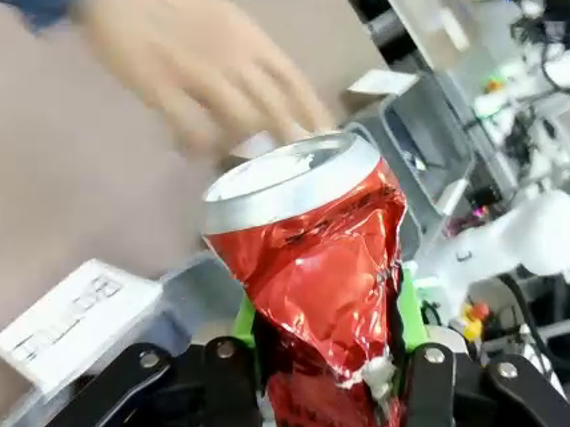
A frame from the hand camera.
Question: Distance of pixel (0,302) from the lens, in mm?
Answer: 380 millimeters.

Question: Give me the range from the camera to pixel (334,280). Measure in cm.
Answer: 11.0 centimeters.

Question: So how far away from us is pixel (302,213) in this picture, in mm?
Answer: 109 millimeters.

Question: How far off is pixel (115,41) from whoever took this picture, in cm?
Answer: 25.9 centimeters.

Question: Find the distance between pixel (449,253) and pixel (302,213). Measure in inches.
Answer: 37.4 inches.

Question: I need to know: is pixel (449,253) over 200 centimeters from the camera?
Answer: No.

